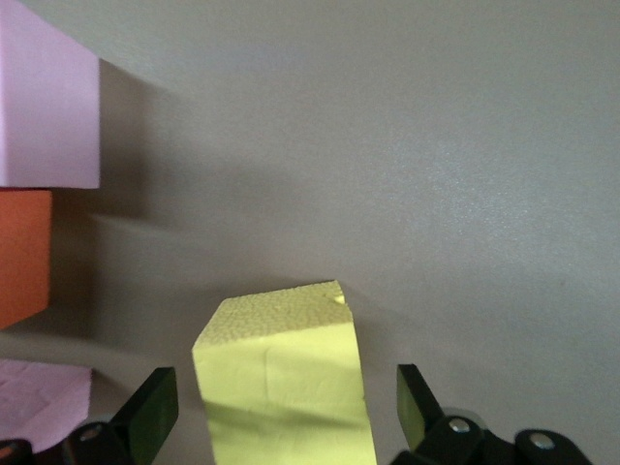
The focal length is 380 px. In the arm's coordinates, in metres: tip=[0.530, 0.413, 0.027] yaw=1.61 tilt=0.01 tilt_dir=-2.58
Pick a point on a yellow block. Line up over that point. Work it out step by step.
Yellow block: pixel (281, 379)
Spot straight below the gripper: (287, 370)
Error right in the image: about -0.001 m
Error up in the image: about 0.010 m, after correcting for the viewing angle (in raw pixels, the point is below the landing spot)
Image right, in the arm's axes = (cos(yaw), sin(yaw)) = (cos(1.61), sin(1.61)) = (-0.039, 0.999)
Image up, in the arm's axes = (-sin(yaw), cos(yaw)) = (-0.999, -0.039)
Move = error right * image right + error up * image up = -0.001 * (-0.039, 0.999) + 0.010 * (-0.999, -0.039) = (-0.010, -0.001) m
Target = tip + move = (0.530, 0.413) + (-0.010, -0.001) = (0.520, 0.412) m
Length of the move = sqrt((-0.010)^2 + (-0.001)^2) = 0.010 m
Already lined up (within 0.02 m)? 0.010 < 0.02, so yes
